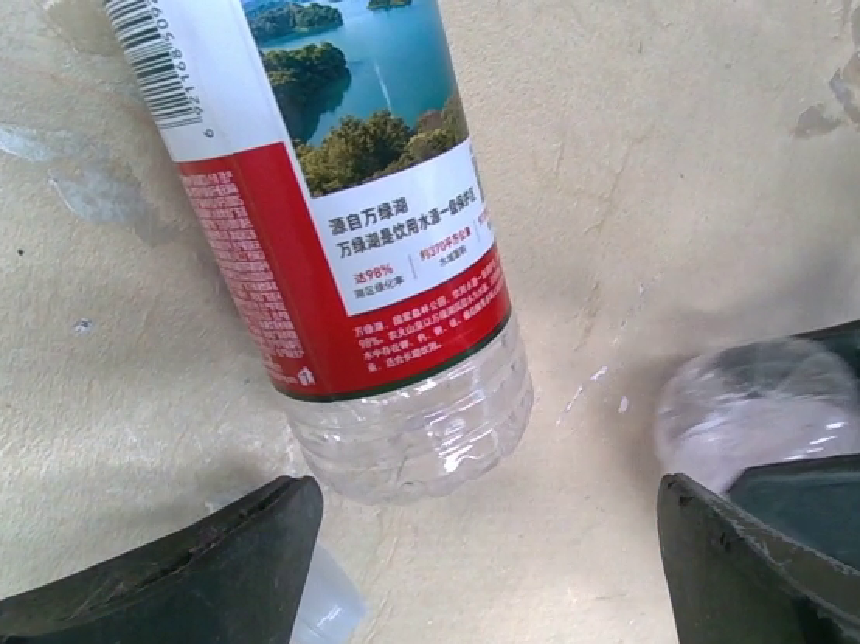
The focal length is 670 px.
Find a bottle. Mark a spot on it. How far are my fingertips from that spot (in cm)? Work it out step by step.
Where the fingertips would meet: pixel (485, 486), depth ≈ 14.8 cm
Bottle: pixel (301, 92), depth ≈ 11.5 cm
Ahead = object depth − fingertip depth = 11.5 − 14.8 = -3.3 cm
Right of the fingertips ≈ -3.0 cm
Down from the fingertips ≈ -7.3 cm
Straight-line distance = √(ahead² + right² + down²) = √((-3.3)² + (-3.0)² + (-7.3)²) = 8.6 cm
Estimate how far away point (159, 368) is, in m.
0.17
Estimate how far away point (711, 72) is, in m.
0.25
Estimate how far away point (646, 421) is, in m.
0.29
